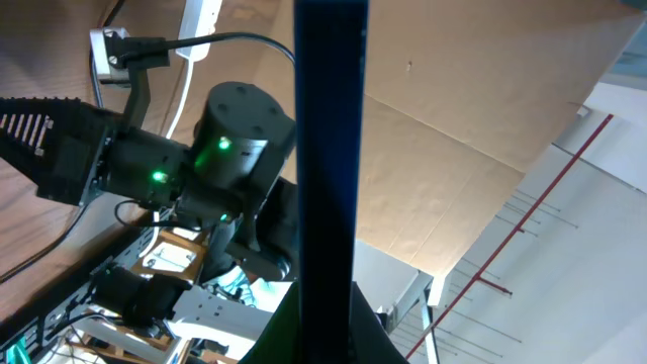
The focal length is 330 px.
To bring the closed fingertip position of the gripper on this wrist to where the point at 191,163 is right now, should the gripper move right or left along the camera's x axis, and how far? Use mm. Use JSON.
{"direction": "left", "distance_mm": 98}

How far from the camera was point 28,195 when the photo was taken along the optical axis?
33.5 centimetres

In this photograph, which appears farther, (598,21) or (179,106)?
(598,21)

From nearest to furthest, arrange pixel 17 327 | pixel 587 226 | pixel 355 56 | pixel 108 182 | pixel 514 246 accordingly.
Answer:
pixel 355 56 < pixel 108 182 < pixel 17 327 < pixel 587 226 < pixel 514 246

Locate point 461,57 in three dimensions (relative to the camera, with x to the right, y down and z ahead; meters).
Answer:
(0.331, -0.306, 0.797)

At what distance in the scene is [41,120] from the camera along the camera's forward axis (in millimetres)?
230

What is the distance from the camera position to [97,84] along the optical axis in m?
0.357

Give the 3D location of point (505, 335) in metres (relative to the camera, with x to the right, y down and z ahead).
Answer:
(1.943, 1.647, 3.509)

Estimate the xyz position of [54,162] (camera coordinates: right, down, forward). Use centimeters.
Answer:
(-18.2, -1.3, 21.8)

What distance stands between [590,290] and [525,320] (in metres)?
0.734

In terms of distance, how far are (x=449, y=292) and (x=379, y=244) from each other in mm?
2988

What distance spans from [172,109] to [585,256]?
364.0cm

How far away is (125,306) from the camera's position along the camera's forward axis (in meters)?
0.499

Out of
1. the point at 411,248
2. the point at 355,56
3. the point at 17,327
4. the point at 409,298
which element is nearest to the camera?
the point at 355,56

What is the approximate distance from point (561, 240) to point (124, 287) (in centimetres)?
365.9

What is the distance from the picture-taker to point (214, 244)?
1.893 metres

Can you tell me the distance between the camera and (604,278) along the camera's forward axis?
2.826m

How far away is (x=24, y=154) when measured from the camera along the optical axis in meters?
0.230

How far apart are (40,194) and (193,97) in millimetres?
421

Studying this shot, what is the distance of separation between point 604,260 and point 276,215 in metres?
3.584

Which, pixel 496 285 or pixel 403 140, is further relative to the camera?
pixel 496 285

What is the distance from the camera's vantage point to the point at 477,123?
0.846 metres

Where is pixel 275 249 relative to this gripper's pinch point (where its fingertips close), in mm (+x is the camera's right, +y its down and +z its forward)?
(-39, 19, 164)

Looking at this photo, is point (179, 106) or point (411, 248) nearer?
point (179, 106)

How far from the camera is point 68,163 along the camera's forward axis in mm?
217

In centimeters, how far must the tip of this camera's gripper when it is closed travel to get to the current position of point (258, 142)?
14.2

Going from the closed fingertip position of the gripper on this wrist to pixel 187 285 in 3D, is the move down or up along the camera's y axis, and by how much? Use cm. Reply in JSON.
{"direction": "down", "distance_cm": 12.8}
